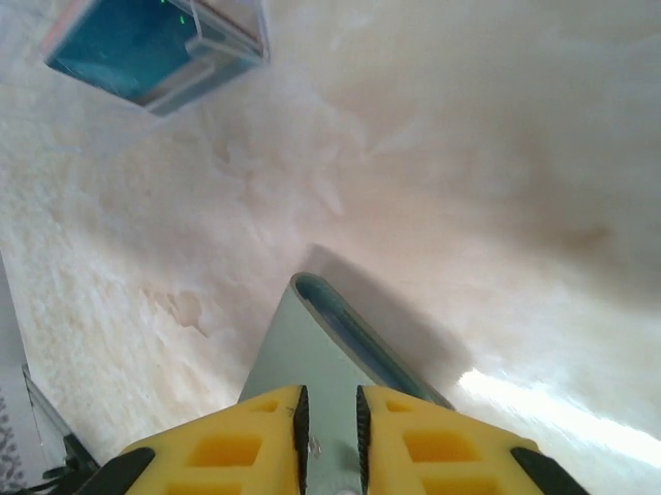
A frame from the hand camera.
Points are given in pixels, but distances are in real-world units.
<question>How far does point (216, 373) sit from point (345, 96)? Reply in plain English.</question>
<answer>In the real scene, point (345, 96) and point (216, 373) are separated by 183 mm, point to point.</answer>
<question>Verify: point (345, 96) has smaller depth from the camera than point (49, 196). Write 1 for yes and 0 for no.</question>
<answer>1</answer>
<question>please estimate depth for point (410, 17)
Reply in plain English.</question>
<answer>The camera is separated from point (410, 17) by 121 mm.</answer>
